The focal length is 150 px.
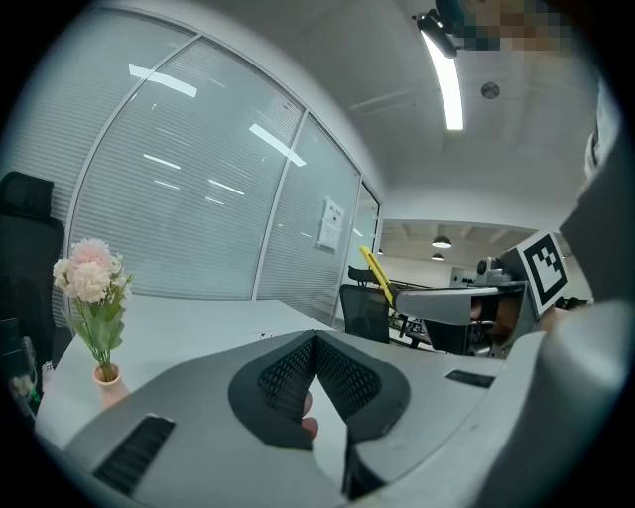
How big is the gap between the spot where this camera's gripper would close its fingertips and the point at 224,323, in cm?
64.2

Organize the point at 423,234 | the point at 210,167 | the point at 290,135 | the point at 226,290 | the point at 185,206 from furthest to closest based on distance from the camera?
the point at 423,234
the point at 290,135
the point at 226,290
the point at 210,167
the point at 185,206

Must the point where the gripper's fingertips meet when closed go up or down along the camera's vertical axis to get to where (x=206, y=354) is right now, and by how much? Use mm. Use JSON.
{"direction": "down", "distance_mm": 245}

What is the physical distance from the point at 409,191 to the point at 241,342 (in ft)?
10.613

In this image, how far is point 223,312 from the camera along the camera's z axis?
636mm

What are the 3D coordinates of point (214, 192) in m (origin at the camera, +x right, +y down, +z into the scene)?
(-0.572, -0.336, 0.695)

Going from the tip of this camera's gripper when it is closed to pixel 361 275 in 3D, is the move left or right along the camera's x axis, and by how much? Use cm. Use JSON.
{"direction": "right", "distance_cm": 41.5}

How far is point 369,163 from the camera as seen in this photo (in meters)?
2.073

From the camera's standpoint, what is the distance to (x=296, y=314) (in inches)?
34.63

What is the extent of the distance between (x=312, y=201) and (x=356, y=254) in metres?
1.174

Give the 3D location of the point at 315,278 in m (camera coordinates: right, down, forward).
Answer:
(-0.036, 0.240, 1.443)

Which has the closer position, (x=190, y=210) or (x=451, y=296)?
(x=451, y=296)

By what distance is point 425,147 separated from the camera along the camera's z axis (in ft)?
7.068

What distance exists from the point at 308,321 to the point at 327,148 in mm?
1569

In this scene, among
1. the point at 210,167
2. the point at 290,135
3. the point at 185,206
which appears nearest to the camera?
the point at 185,206

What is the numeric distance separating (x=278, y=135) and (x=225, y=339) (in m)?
1.276

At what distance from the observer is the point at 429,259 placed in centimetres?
427.7

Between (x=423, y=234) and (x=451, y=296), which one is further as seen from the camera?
(x=423, y=234)

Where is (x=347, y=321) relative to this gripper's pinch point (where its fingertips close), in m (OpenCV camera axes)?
(0.231, 0.509, 1.046)

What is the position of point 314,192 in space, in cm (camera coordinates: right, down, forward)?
(-4.2, -54.6, 128.2)

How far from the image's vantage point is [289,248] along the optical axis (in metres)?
1.157

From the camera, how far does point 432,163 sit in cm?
223.7

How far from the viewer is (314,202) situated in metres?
1.299

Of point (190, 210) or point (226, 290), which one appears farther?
point (226, 290)

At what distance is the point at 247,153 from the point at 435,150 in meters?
3.297

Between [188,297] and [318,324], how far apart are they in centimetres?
73.9

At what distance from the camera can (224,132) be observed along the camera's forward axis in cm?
64.7
